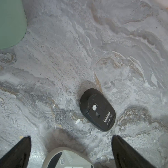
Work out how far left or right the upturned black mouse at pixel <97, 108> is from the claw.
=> right by 0.053 m
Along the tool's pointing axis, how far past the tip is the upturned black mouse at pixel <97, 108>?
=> 0.086 m
